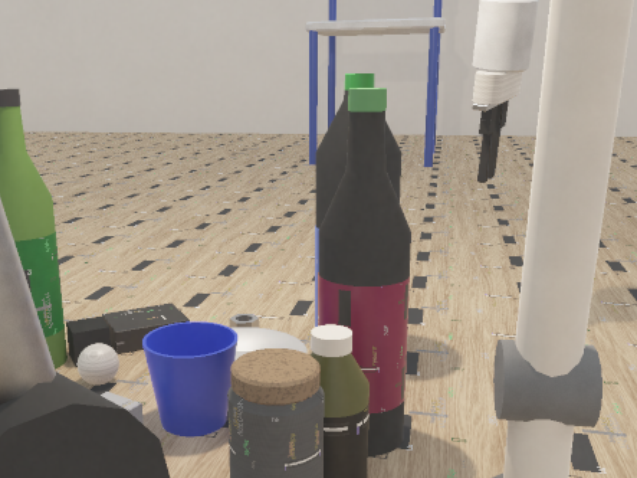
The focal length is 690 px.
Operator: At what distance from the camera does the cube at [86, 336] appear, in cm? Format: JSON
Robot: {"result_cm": 74.3}
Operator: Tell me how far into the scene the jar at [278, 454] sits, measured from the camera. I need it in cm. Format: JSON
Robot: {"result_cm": 42.1}
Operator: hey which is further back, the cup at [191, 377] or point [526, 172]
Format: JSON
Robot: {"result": "point [526, 172]"}
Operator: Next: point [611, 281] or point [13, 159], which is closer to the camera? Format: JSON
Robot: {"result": "point [13, 159]"}
